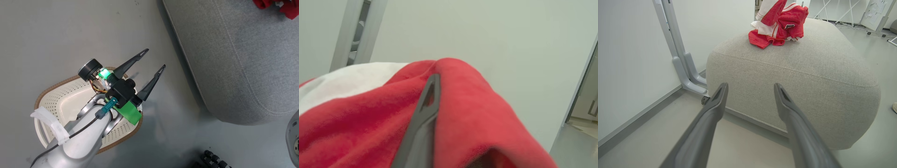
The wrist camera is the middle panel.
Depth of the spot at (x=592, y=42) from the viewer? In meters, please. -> Roughly 0.880 meters.
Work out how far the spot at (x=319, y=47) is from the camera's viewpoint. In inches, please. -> Estimated at 17.1 inches.
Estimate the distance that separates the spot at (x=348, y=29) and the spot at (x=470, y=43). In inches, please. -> Approximately 13.0 inches.
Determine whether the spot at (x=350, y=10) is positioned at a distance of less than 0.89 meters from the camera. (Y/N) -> Y.
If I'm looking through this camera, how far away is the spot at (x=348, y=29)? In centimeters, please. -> Roughly 45.2 centimeters.
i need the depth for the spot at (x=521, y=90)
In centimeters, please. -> It's 76.8 centimeters away.
